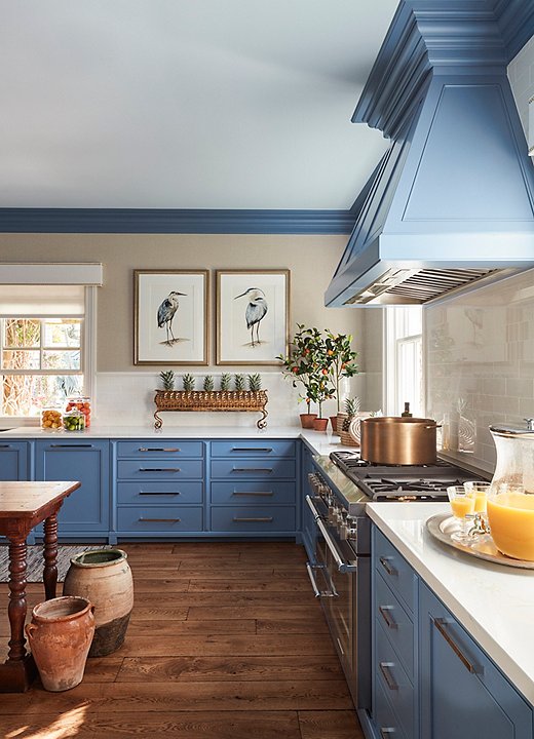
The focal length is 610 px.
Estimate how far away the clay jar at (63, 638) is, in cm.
249.8
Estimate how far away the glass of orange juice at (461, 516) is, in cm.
172.9
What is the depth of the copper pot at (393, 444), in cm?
280.1
